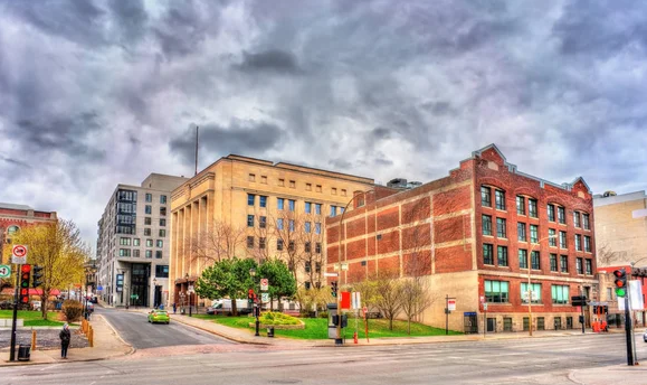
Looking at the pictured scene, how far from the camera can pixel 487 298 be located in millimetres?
59846

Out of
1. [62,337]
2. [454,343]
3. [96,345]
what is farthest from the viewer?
[454,343]

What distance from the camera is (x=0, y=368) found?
2450 centimetres

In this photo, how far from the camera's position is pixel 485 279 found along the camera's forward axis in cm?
5956

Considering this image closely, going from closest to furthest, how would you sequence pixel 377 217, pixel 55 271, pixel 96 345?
pixel 96 345
pixel 55 271
pixel 377 217

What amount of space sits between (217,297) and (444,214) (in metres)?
25.7

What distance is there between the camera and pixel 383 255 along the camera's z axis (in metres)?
72.8

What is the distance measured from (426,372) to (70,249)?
160 feet

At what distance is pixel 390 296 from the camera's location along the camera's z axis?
178 feet

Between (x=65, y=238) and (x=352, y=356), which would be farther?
(x=65, y=238)

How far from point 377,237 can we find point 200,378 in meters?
55.7

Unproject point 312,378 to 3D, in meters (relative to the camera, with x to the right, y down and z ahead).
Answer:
(-0.38, 6.32, 19.89)

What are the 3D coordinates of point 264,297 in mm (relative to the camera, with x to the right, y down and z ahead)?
(-4710, 8317, 46585)

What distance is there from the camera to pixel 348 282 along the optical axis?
261ft

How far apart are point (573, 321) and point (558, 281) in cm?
570

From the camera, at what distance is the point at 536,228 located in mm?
67948

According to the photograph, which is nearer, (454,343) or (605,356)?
(605,356)

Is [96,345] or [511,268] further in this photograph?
[511,268]

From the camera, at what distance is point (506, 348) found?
37.3 metres

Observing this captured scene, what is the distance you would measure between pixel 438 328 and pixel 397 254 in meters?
11.9

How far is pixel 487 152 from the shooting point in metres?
62.8

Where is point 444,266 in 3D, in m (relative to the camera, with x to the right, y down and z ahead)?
(12.92, 7.96, 62.59)

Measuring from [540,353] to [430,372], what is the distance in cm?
1340
